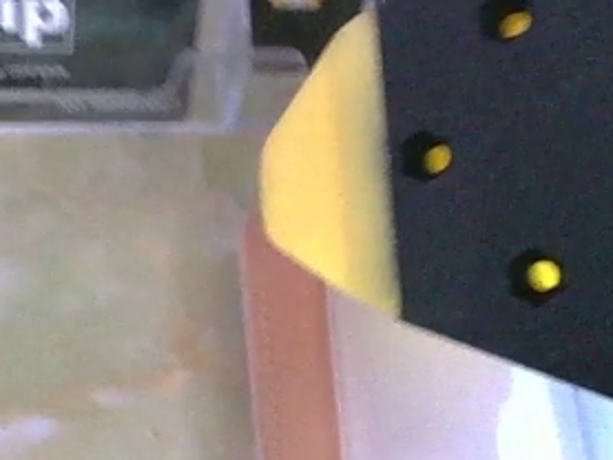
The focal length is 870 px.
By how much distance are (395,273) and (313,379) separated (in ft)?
0.324

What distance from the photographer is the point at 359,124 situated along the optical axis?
103 millimetres

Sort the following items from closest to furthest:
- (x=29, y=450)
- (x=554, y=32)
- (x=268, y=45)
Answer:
(x=554, y=32) → (x=29, y=450) → (x=268, y=45)

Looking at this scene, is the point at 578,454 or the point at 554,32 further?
the point at 578,454

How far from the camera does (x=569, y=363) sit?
9.1 centimetres

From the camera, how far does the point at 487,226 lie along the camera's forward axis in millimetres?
95

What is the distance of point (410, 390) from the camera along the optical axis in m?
0.200

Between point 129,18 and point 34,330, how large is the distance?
0.068 m

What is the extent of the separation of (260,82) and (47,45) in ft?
0.182

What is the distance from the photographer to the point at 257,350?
195 mm

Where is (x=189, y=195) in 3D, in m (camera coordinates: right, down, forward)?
(-0.027, -0.008, 0.200)

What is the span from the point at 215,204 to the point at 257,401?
0.045 metres

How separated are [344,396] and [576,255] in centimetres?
11.3

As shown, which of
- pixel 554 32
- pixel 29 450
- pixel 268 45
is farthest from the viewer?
pixel 268 45

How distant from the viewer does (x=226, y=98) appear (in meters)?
0.199

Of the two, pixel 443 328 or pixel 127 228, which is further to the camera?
pixel 127 228

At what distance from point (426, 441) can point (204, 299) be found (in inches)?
2.24

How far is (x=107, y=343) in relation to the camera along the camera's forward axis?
186mm

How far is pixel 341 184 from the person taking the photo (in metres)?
0.104

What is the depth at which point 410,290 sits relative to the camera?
9.9 centimetres

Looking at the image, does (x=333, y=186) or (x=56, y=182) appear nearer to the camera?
(x=333, y=186)

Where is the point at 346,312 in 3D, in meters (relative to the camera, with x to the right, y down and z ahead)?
(0.009, 0.018, 0.201)

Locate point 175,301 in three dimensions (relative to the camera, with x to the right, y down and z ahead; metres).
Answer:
(-0.029, 0.015, 0.193)
